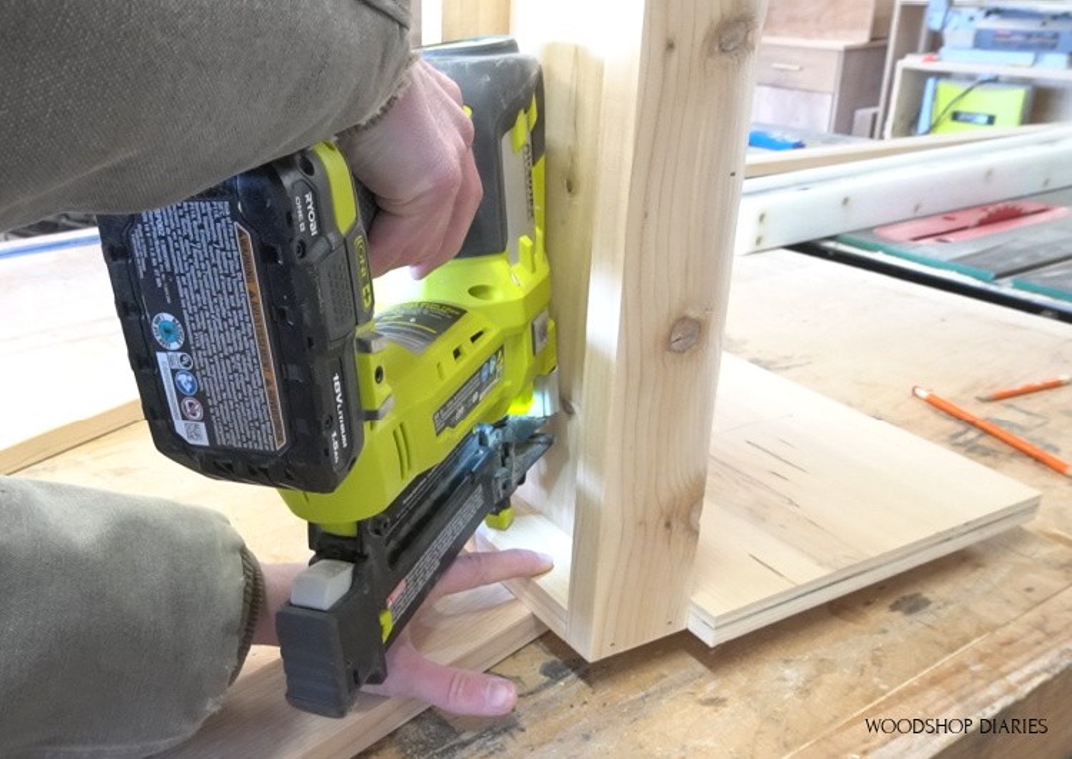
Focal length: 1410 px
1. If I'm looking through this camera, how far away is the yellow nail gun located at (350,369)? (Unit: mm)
The yellow nail gun located at (350,369) lies at roughly 521 mm from the camera.
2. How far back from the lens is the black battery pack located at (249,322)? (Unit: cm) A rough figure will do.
Along the camera's viewing axis, the black battery pack located at (249,322) is 49 cm out.
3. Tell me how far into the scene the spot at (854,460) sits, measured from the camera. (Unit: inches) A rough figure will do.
The spot at (854,460) sits 31 in from the camera.
